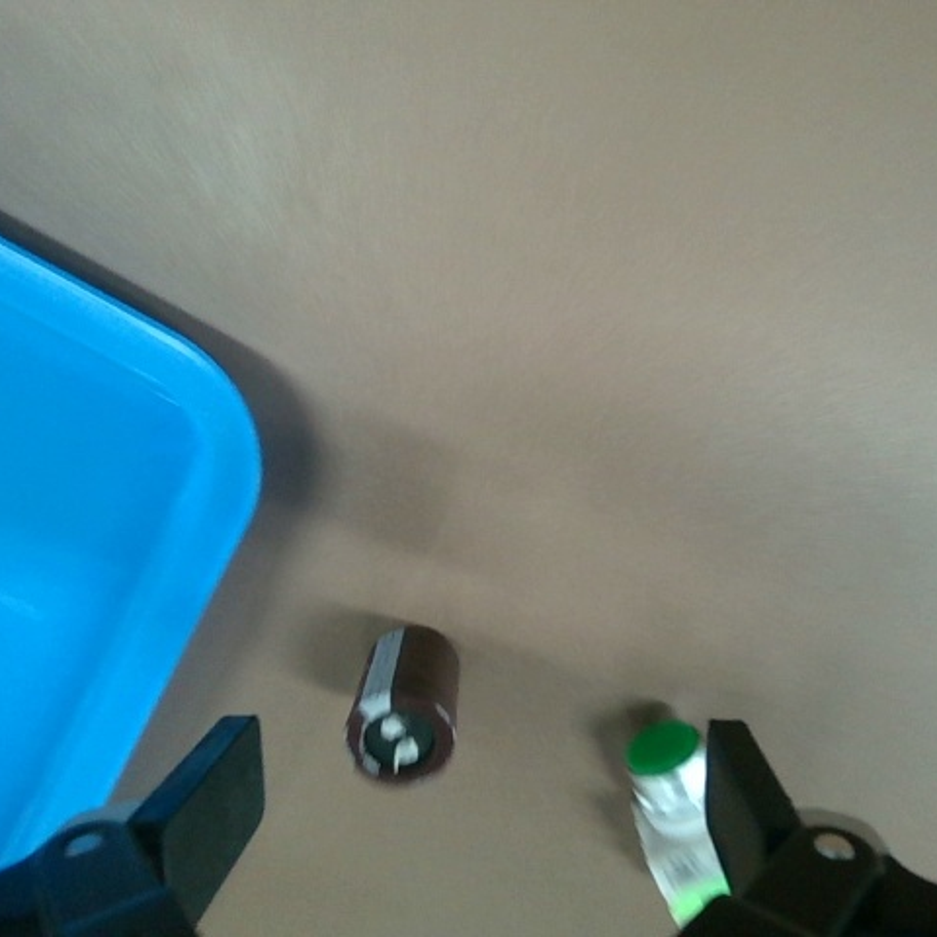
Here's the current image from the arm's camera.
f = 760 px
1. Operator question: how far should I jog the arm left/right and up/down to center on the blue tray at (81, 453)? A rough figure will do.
left by 12 centimetres, then up by 6 centimetres
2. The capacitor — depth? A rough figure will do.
around 20 centimetres
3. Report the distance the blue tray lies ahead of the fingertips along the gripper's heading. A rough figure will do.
around 6 centimetres
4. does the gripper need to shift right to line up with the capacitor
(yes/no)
no
